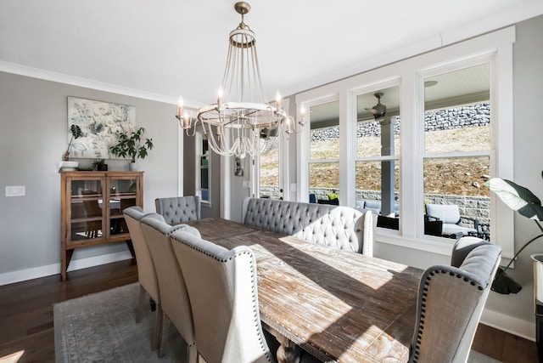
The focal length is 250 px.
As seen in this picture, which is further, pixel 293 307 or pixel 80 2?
pixel 80 2

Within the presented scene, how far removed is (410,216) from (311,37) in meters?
2.07

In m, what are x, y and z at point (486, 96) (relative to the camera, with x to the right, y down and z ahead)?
(1.95, -0.77, 2.29)

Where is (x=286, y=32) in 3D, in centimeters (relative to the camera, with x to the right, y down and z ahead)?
(14, -137, 234)

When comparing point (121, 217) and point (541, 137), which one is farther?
point (121, 217)

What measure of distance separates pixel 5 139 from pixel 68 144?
587 millimetres

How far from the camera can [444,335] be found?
0.69 m

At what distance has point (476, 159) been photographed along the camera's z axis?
233cm

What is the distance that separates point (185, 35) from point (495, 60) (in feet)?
9.13

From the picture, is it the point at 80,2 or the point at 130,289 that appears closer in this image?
the point at 80,2

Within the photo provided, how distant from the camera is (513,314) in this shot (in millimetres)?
2078

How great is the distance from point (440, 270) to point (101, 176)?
3.83m

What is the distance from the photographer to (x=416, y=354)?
30.1 inches

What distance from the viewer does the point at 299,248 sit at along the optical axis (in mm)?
2055

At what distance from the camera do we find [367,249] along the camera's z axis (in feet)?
7.29

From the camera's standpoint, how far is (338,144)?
3.37 meters

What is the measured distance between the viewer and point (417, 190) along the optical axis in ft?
8.68

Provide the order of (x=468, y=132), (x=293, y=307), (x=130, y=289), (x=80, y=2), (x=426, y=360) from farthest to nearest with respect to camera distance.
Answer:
(x=130, y=289), (x=468, y=132), (x=80, y=2), (x=293, y=307), (x=426, y=360)

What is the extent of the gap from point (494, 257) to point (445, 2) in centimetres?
205

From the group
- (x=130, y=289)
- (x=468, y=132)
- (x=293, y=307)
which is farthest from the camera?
(x=130, y=289)

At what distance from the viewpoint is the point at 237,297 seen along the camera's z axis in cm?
97

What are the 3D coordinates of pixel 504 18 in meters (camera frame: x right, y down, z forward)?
(1.93, -1.35, 2.09)

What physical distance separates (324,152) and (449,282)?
2997 millimetres
